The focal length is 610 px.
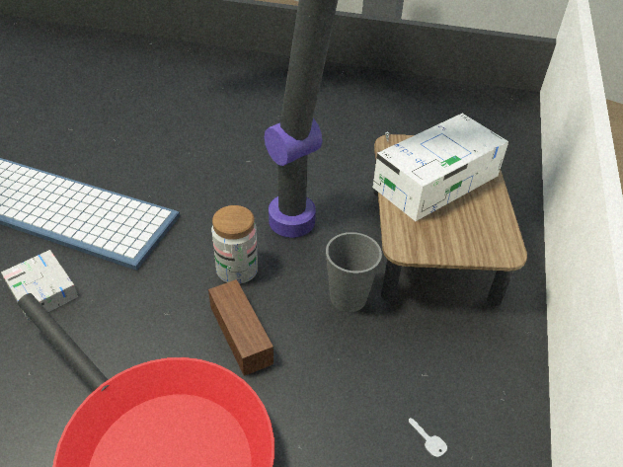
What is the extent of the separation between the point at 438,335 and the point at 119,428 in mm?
433

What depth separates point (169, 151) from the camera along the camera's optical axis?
1120mm

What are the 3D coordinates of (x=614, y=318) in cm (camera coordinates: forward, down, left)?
(61.3, 8.4, -29.9)

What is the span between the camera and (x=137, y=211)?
976 millimetres

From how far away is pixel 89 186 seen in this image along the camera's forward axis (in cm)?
102.2

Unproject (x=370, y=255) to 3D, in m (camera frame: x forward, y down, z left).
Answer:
(0.847, 0.030, -0.082)

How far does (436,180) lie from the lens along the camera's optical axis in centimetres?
82.3

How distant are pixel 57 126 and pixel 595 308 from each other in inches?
38.82

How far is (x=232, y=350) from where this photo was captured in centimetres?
80.5

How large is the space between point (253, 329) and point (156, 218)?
11.33 inches

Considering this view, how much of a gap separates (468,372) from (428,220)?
21.1cm

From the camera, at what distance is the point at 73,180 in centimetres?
103.1

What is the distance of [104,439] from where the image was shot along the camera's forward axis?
71.3cm

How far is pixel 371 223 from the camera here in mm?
999

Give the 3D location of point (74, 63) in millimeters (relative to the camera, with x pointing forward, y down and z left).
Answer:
(1338, -381, 531)

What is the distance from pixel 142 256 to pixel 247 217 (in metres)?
0.191

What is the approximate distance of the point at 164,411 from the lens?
0.742m
